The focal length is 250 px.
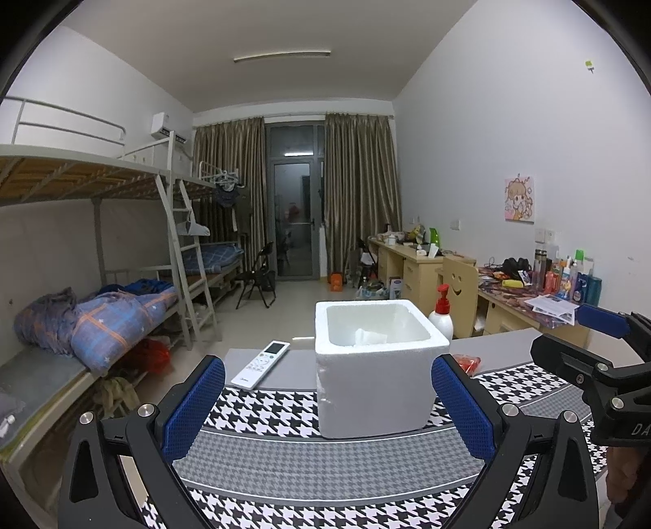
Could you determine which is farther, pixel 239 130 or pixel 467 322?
pixel 239 130

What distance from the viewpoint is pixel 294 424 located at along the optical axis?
1.172 ft

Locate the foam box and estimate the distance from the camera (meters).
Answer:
[374, 391], 0.297 meters

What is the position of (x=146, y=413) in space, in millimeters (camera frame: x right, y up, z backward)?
(-62, -45, -61)

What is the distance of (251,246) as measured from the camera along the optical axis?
375.0 cm

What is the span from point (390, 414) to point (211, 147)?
4342 mm

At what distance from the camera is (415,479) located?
0.238 m

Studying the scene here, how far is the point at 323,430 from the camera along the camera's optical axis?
31.8 centimetres

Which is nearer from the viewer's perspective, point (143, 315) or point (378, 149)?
point (143, 315)

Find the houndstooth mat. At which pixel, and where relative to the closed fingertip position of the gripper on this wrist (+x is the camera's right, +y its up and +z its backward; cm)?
[285, 411], offset (-7.2, -18.5, -25.6)

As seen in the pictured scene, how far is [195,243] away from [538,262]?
7.904ft

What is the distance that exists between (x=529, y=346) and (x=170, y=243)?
7.109ft

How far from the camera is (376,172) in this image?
11.805ft

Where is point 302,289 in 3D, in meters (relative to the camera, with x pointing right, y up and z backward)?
(-0.359, -0.096, -3.627)

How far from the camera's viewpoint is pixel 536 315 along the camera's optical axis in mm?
691

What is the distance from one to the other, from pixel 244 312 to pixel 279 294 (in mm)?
742

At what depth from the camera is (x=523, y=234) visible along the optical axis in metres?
1.257

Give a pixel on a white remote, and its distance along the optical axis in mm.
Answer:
(261, 363), 500 mm

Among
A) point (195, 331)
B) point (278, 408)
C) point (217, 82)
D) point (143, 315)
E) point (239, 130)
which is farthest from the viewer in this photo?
point (239, 130)

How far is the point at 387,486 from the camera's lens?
0.233 m
